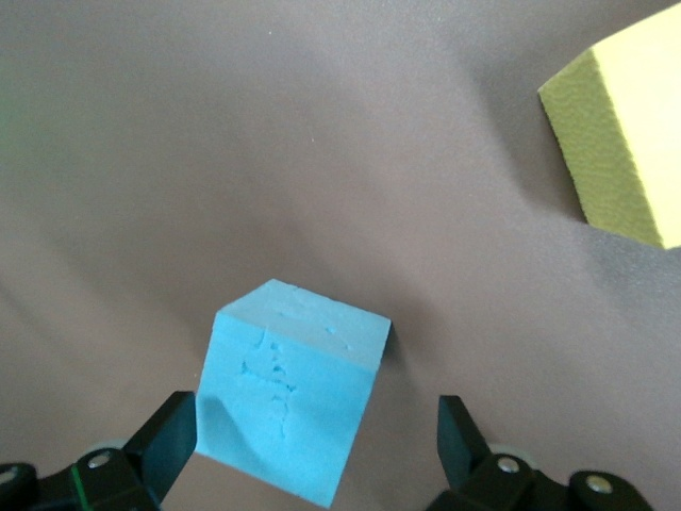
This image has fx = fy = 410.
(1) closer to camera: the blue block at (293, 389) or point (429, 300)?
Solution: The blue block at (293, 389)
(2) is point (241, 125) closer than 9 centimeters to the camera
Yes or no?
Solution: No
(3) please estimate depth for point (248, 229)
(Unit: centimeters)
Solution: ~20 centimeters
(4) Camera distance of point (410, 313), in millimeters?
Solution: ~192 millimeters
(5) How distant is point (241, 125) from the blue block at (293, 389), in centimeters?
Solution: ~12 centimeters
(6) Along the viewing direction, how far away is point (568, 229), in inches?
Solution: ~7 inches
